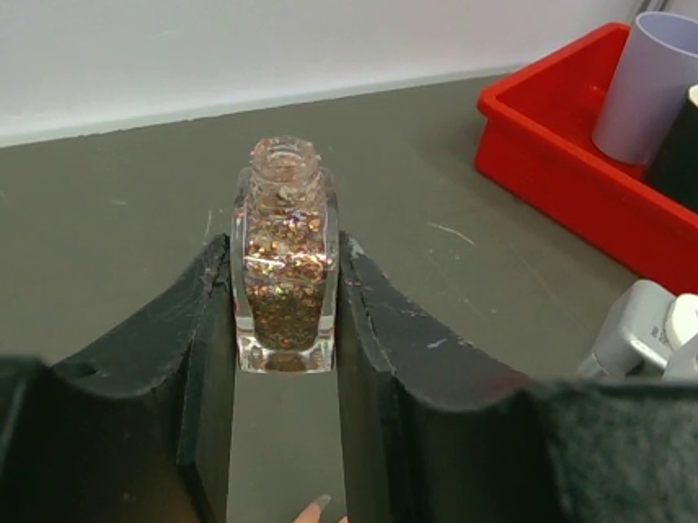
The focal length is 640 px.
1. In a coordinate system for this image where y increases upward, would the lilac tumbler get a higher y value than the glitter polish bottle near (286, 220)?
Yes
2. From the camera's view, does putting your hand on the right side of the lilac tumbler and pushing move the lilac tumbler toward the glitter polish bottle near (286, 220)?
Yes
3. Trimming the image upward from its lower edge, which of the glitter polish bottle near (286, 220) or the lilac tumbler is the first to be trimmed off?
The glitter polish bottle
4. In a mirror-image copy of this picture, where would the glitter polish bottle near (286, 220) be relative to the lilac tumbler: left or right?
Right
